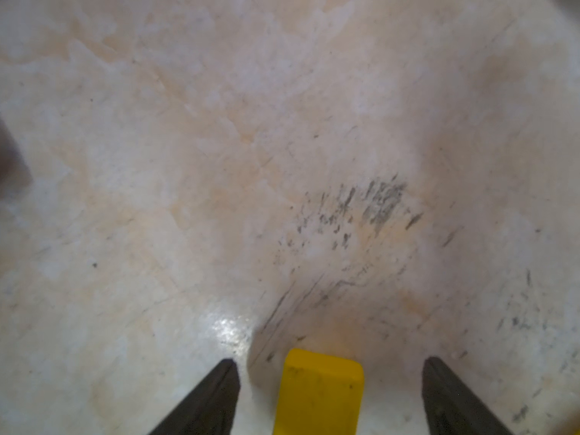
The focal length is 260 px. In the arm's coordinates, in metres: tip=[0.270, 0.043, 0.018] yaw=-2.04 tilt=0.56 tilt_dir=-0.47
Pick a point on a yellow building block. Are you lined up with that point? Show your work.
Yellow building block: pixel (322, 382)
Where the gripper would land: (328, 371)
Error right in the picture ≈ -0.002 m
Error up in the picture ≈ -0.002 m
Picture right, in the arm's axes = (cos(yaw), sin(yaw)) = (cos(-2.04), sin(-2.04)) = (-0.452, -0.892)
Picture up, in the arm's axes = (-sin(yaw), cos(yaw)) = (0.892, -0.452)
Move = error right × picture right + error up × picture up = -0.002 × (-0.452, -0.892) + (-0.002) × (0.892, -0.452) = (-0.001, 0.003) m
New position = tip + move = (0.270, 0.043) + (-0.001, 0.003) = (0.269, 0.046) m
Distance to move = √((-0.001)² + 0.003²) = 0.003 m
Lined up (within 0.02 m)? 0.003 < 0.02, so yes
